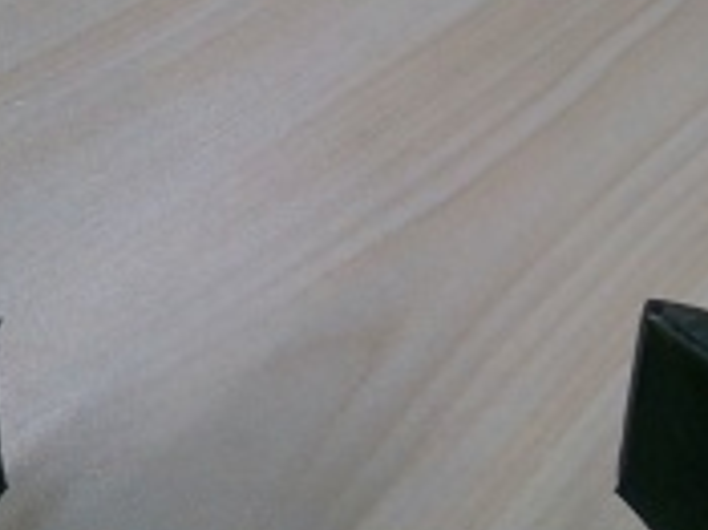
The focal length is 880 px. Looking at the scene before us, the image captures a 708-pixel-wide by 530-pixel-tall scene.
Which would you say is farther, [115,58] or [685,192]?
[685,192]

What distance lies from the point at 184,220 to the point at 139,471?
0.140ft

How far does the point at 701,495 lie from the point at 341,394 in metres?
0.06

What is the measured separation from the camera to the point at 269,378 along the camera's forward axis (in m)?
0.14

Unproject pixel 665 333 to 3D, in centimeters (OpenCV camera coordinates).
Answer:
(3.1, 0.7, 9.5)

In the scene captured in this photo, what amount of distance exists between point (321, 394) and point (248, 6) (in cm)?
7.8

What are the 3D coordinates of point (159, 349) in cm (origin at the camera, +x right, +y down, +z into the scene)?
(-3.0, 1.3, 13.3)

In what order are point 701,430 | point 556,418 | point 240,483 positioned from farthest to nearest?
point 556,418
point 240,483
point 701,430

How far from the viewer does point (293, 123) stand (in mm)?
160

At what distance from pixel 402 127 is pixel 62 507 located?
0.299 feet

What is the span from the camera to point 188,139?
0.15 metres

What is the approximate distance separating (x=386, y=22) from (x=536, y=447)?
8.6 cm

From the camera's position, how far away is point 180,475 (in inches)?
4.95

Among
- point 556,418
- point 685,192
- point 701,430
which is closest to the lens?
point 701,430

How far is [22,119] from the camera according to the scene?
0.14 m

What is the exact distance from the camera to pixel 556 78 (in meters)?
0.18

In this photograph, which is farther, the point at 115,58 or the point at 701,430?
the point at 115,58

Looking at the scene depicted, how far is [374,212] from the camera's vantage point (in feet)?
0.51

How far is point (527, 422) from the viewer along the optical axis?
14.7 cm

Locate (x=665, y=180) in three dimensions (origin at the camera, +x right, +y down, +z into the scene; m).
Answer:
(0.059, -0.016, 0.180)

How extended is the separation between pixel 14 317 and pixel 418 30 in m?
0.10

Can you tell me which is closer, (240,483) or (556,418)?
(240,483)

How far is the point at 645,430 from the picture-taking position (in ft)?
0.32
